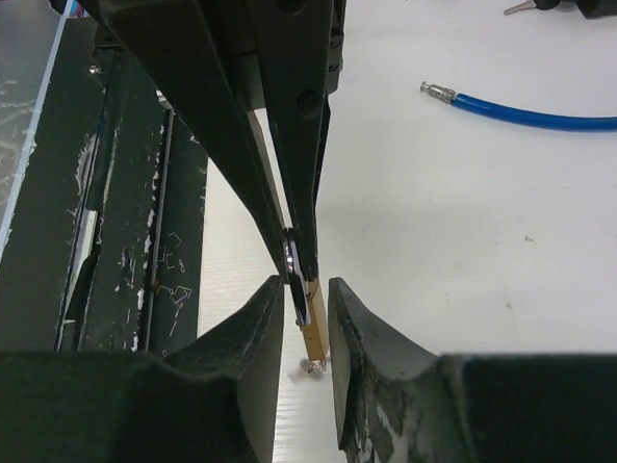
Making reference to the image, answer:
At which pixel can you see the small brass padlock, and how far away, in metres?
(316, 333), 0.168 metres

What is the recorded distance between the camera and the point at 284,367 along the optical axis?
0.293 meters

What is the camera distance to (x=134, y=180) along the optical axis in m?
0.359

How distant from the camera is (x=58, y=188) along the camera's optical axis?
352mm

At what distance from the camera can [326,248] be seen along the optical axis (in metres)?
0.330

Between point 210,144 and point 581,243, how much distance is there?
32.4 centimetres

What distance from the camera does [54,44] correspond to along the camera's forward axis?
0.425m

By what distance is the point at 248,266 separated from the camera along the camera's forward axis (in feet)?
1.066

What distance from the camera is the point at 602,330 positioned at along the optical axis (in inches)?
11.79

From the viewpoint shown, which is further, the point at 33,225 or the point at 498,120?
the point at 498,120

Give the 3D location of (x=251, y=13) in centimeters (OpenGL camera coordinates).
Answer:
(-1.3, 5.1, -9.4)

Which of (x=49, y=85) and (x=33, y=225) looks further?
(x=49, y=85)

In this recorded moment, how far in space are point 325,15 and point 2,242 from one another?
35.4 cm

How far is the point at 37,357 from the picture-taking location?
35 mm

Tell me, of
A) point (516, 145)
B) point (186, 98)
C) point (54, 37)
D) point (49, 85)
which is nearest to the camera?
point (186, 98)

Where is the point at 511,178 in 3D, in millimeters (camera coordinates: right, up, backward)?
(177, 46, -354)

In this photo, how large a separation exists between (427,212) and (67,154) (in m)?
0.324

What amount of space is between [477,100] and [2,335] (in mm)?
441
